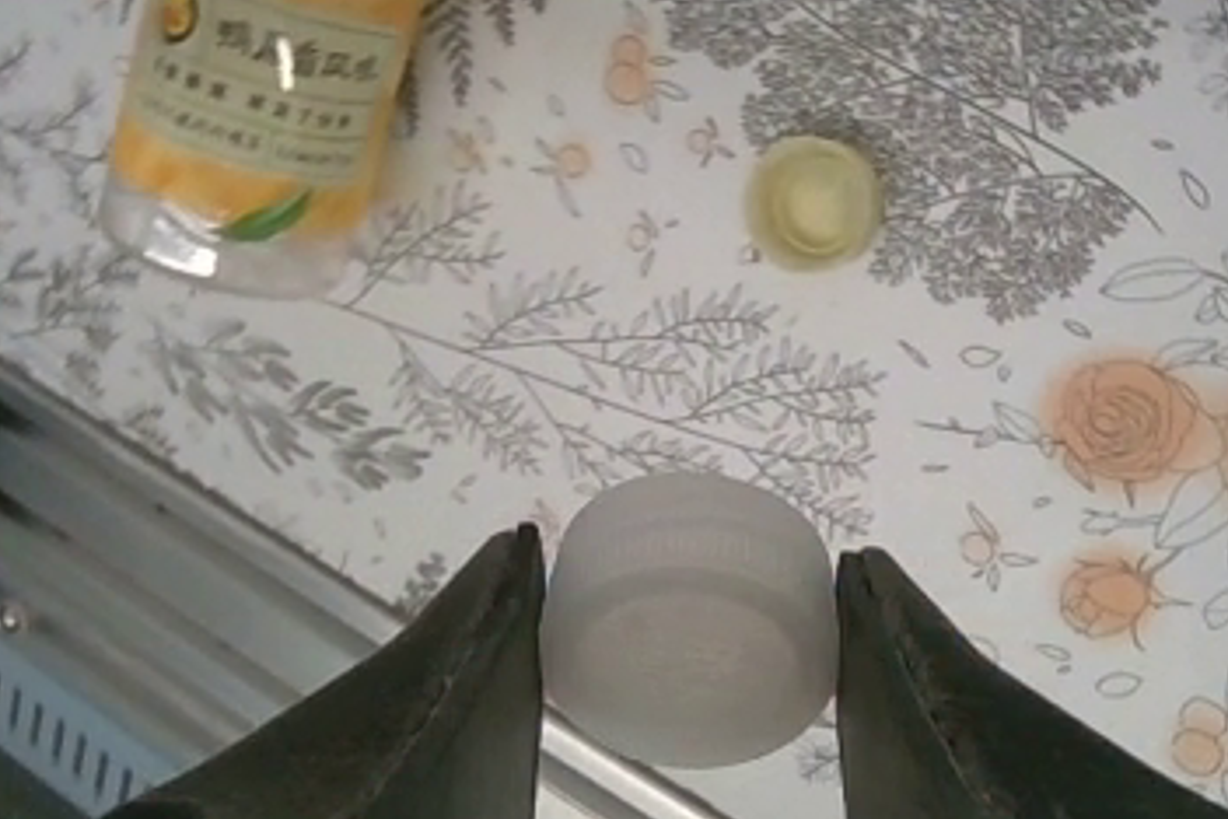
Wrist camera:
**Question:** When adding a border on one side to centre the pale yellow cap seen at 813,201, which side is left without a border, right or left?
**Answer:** Left

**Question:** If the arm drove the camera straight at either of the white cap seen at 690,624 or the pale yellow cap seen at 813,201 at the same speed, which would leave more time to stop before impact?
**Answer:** The pale yellow cap

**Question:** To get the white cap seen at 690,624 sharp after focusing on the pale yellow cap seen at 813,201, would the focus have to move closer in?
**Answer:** Yes

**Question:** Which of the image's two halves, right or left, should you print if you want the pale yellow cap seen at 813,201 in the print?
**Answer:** Right

